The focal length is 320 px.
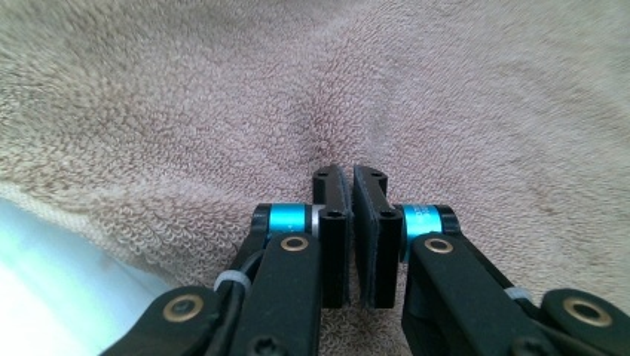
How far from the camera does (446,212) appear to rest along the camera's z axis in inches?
3.14

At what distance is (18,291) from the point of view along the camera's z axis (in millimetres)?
102

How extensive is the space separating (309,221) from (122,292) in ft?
0.228

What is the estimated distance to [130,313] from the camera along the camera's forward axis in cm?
10.0

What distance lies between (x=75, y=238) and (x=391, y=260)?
0.330ft

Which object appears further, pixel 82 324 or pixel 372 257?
pixel 82 324

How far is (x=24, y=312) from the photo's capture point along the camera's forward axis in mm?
99

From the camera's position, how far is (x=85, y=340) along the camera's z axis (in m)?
0.096

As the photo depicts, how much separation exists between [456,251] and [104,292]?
106mm

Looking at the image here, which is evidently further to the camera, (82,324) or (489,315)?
(82,324)

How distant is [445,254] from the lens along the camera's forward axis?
2.63 inches

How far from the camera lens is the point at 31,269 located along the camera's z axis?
10.5 centimetres

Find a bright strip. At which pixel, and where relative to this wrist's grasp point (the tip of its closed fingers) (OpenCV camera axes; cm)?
[45,260], offset (-9.9, 2.0, -0.7)

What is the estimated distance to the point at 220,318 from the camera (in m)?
0.054

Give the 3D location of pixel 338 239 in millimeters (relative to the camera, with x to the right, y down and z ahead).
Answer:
(5, 15, 77)

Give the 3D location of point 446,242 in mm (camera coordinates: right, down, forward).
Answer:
(29, 14, 70)

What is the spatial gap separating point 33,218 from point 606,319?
6.13 inches

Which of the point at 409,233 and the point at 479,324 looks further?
the point at 409,233
